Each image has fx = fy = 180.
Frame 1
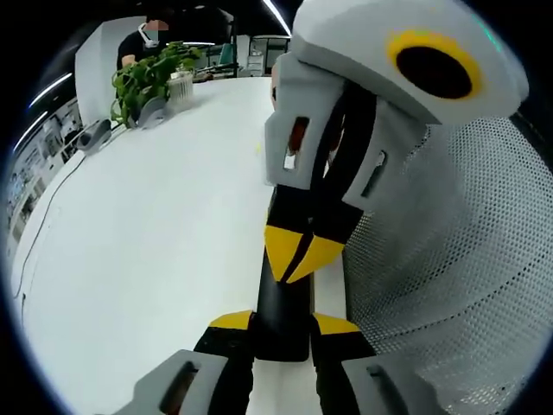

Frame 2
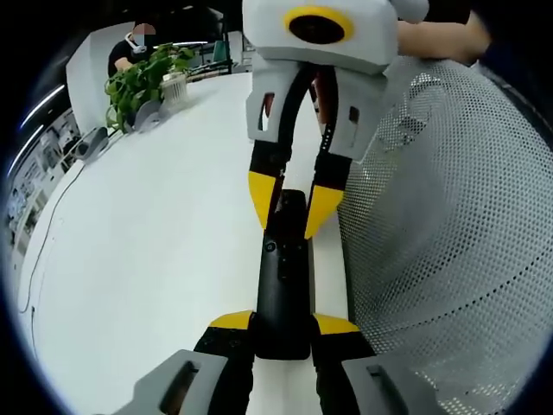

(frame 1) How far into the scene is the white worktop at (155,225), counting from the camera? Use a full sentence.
The z-distance from the camera to the white worktop at (155,225) is 16.7 centimetres.
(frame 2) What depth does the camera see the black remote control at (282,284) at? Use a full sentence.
The black remote control at (282,284) lies at roughly 12.5 centimetres from the camera.
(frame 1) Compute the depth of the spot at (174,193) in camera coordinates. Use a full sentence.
The spot at (174,193) appears at a camera distance of 19.8 centimetres.
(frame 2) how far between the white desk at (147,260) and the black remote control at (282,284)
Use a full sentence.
The 3D distance between the white desk at (147,260) and the black remote control at (282,284) comes to 14.2 centimetres.
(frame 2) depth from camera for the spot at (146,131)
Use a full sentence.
The range from the camera to the spot at (146,131) is 36.9 centimetres.
